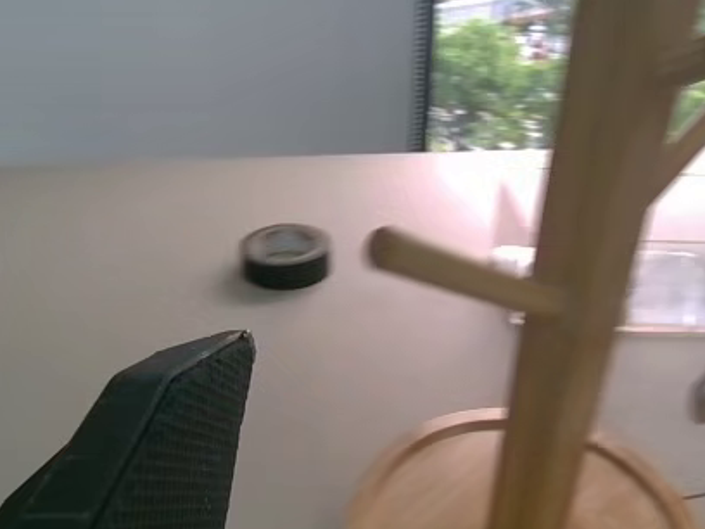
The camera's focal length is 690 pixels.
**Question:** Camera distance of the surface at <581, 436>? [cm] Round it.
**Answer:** 22 centimetres

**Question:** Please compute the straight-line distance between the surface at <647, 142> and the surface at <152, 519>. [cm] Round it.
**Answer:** 15 centimetres

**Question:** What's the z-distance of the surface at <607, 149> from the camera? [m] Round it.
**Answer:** 0.17 metres

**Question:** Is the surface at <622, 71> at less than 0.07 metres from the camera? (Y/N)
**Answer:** N

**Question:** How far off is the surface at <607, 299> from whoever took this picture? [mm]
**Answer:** 189 millimetres

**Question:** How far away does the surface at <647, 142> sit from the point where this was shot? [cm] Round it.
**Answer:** 17 centimetres

